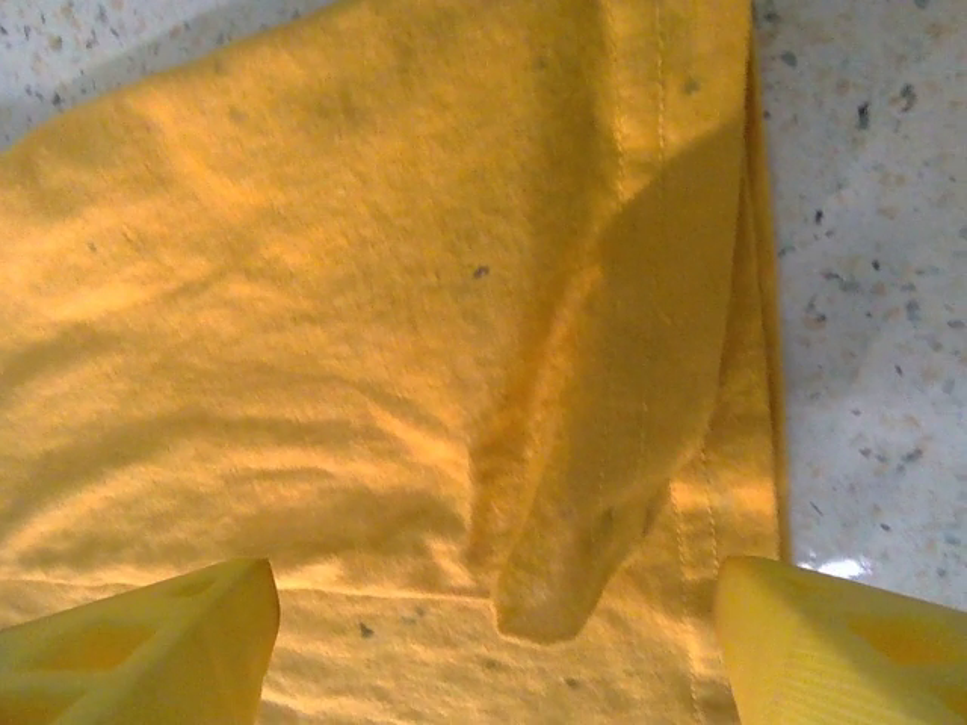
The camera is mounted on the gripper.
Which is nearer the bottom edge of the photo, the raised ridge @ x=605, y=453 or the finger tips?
The finger tips are nearer the bottom of the photo than the raised ridge @ x=605, y=453.

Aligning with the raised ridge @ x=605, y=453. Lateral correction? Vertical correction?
Aiming the tool tip at the raised ridge @ x=605, y=453 without moving forward requires 2.3 cm to the right and 0.3 cm up.

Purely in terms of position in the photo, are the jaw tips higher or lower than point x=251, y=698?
In the photo, the jaw tips appear higher than point x=251, y=698.

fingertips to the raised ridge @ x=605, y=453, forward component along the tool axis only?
The approach depth from the fingertips to the raised ridge @ x=605, y=453 is about 3.3 cm.

